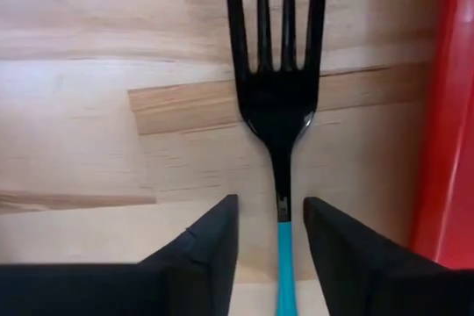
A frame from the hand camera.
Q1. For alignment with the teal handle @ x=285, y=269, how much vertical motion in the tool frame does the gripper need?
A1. 3.0 cm down

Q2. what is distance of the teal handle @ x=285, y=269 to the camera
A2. 12.1 cm

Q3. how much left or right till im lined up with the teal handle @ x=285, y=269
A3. 0.5 cm right

